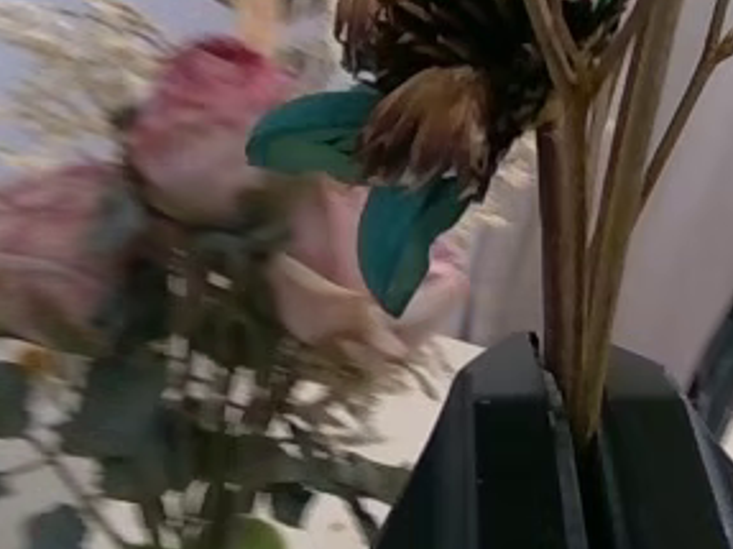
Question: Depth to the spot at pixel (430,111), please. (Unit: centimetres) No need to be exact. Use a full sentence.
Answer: From the lens, the spot at pixel (430,111) is about 8 centimetres away.

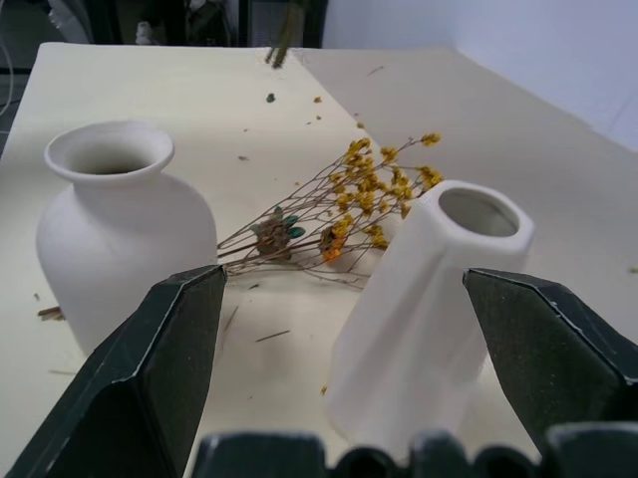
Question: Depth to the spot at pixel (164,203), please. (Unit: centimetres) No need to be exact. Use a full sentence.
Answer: From the lens, the spot at pixel (164,203) is about 16 centimetres away.

